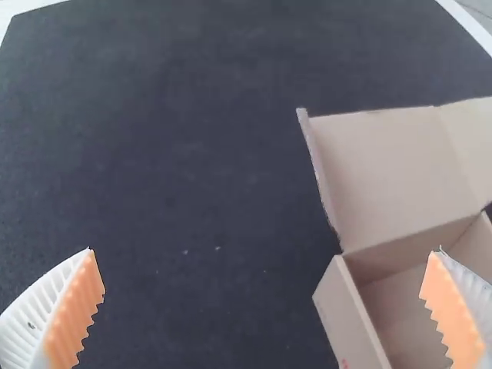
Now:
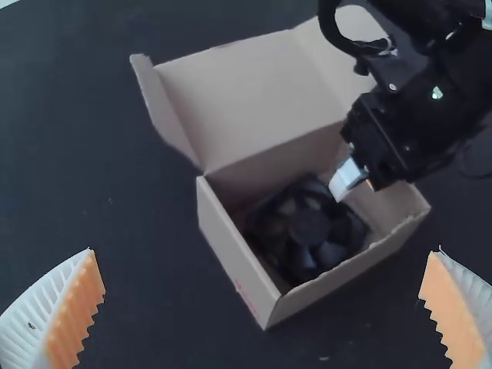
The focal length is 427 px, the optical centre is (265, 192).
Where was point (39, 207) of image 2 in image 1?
[132, 236]
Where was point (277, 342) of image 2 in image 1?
out of view
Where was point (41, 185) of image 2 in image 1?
[138, 211]
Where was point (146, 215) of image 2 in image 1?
[257, 273]
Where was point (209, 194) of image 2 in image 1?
[346, 276]
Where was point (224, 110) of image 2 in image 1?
[372, 185]
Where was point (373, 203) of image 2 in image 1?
hidden
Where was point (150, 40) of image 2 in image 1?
[275, 75]
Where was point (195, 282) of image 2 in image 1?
[299, 354]
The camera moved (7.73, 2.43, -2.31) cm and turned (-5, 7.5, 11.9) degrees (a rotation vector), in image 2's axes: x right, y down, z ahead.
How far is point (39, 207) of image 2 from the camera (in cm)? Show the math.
Same point in image 1: (132, 236)
Lens distortion: too large to triangulate
Depth ≈ 41.8 cm
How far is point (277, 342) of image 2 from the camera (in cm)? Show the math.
Same point in image 1: out of view, so can't triangulate
Depth ≈ 37.3 cm
